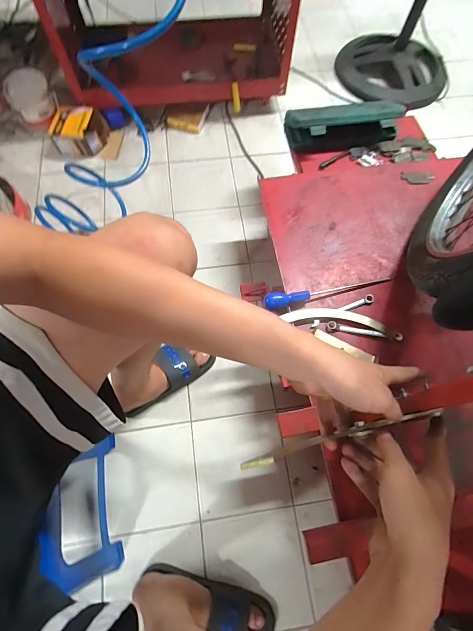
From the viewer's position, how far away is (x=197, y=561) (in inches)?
24.95

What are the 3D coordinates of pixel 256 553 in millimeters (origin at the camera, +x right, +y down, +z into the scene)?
(40, 482, 644)

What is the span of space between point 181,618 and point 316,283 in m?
0.590

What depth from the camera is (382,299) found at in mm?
662

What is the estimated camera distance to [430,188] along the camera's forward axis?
741mm

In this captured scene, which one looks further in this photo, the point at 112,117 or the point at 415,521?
the point at 112,117

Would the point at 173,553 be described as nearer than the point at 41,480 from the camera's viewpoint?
No

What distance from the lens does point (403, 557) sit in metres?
0.228

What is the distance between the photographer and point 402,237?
2.303ft

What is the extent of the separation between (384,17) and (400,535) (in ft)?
5.260

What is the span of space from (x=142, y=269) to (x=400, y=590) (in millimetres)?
300

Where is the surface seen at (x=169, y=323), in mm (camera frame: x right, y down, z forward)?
(-58, 7, 274)

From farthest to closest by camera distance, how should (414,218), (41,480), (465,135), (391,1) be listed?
(391,1) > (465,135) > (414,218) > (41,480)

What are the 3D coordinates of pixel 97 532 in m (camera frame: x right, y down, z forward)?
(-0.285, 0.446, 0.652)

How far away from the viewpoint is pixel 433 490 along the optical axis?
0.255m

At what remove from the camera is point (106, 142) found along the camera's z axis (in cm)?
102.2

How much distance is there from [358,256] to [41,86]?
1026 millimetres

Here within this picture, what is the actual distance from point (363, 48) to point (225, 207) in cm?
77.2

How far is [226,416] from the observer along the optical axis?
743 mm

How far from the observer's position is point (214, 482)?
2.272 ft

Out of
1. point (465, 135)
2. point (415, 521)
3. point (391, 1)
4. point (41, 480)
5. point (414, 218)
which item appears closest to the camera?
point (415, 521)

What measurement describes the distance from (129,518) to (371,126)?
1.030m

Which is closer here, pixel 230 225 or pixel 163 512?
pixel 163 512
